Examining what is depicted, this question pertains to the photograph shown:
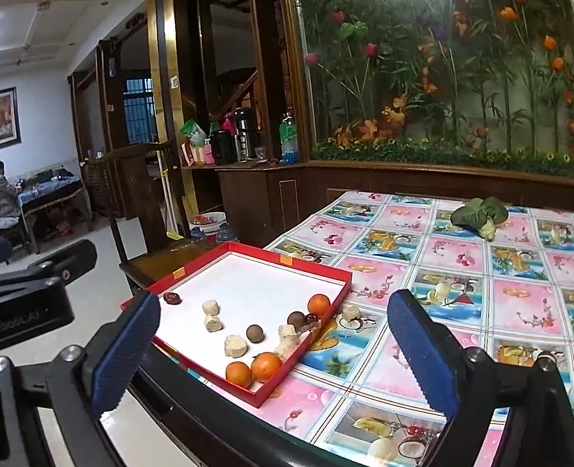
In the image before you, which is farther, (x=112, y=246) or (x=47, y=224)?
(x=47, y=224)

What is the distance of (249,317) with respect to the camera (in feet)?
1.31

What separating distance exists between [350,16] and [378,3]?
18.5cm

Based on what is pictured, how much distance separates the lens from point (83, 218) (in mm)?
3458

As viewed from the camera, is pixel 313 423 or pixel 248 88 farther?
pixel 248 88

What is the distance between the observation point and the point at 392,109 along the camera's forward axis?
53.76 inches

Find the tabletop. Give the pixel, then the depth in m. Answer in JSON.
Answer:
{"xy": [513, 280], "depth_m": 0.392}

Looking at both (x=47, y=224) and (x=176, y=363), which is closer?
(x=176, y=363)

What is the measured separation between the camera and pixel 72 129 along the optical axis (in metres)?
3.75

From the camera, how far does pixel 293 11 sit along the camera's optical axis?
4.548 feet

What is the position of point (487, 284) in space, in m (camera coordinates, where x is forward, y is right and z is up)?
(0.401, 0.337, -0.091)

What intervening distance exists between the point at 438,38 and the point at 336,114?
0.76m

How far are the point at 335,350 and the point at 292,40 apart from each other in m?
1.70

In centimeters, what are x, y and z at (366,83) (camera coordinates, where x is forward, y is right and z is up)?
(140.9, 44.9, 81.1)

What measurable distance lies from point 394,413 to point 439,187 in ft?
4.41

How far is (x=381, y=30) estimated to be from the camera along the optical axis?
3.998 feet

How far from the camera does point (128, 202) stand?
3.38 meters

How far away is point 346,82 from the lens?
147.2 cm
